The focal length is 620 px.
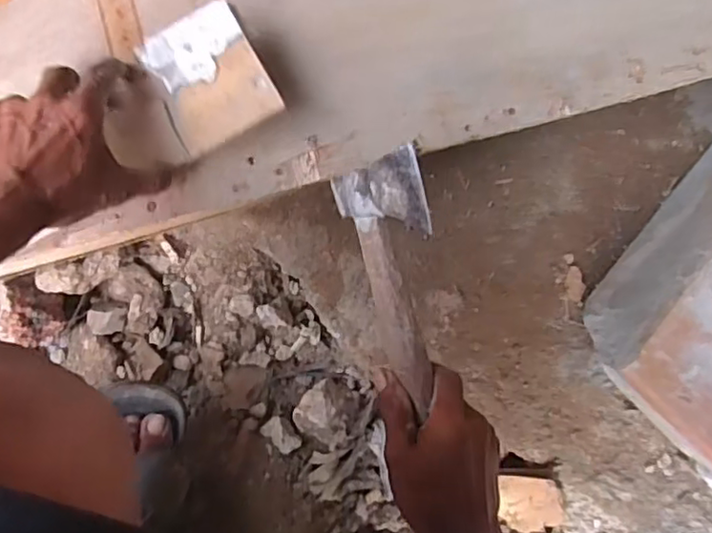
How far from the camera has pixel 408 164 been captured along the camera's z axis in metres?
0.376

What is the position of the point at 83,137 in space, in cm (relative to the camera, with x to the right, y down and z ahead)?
(-18.7, -9.0, 41.4)

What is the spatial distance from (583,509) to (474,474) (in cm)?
30.9

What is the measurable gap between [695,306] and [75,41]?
22.09 inches

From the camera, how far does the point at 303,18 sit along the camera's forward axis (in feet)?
1.784

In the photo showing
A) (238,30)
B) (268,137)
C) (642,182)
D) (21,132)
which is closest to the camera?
(21,132)

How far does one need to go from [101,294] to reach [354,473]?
0.993 ft

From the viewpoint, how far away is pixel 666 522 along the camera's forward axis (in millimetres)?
683

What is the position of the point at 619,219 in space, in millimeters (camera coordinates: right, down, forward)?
(278, -53, 669)

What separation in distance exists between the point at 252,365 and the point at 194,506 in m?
0.140

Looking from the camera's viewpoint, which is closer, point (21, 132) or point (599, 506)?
point (21, 132)

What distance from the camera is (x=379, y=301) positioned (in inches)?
18.03

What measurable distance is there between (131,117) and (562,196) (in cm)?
43.1

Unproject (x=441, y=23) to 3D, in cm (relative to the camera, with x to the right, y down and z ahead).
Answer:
(7.8, -22.7, 56.1)

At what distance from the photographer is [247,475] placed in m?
0.628

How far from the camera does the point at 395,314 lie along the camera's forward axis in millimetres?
448

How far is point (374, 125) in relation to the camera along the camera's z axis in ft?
1.795

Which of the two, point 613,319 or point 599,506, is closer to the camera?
point 613,319

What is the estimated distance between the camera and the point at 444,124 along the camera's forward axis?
55.7 cm

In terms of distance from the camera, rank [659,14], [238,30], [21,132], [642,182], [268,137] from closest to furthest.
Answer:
[21,132], [238,30], [268,137], [659,14], [642,182]

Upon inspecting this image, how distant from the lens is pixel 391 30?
0.557 metres

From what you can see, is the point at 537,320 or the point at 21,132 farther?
the point at 537,320

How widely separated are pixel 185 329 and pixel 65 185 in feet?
0.807
